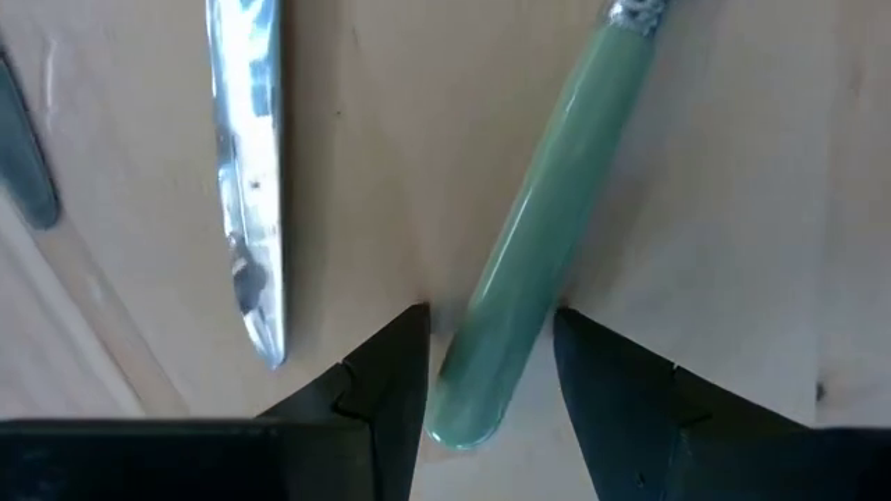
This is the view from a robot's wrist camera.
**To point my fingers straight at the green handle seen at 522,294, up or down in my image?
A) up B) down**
A

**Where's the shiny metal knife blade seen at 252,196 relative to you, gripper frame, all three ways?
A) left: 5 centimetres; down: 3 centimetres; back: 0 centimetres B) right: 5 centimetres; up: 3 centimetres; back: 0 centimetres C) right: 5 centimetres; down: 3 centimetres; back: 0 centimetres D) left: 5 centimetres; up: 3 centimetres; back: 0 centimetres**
D

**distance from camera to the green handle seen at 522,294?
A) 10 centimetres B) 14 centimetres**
A

